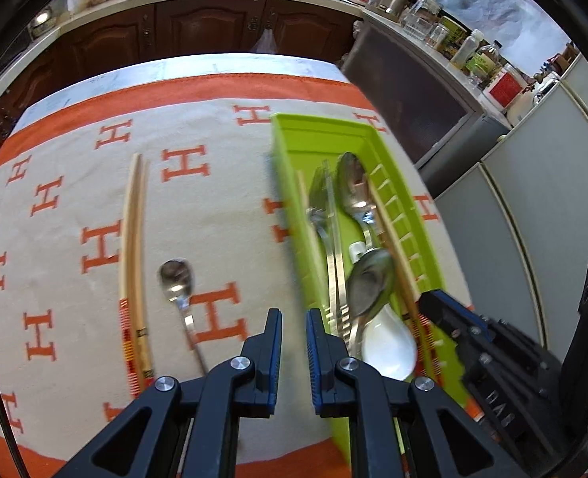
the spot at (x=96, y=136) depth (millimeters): 205
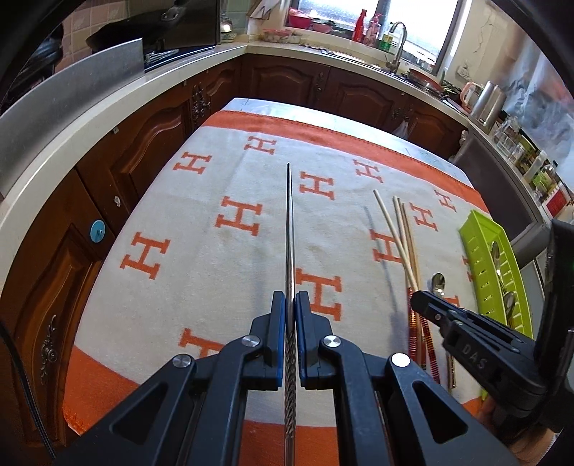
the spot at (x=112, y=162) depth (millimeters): 260
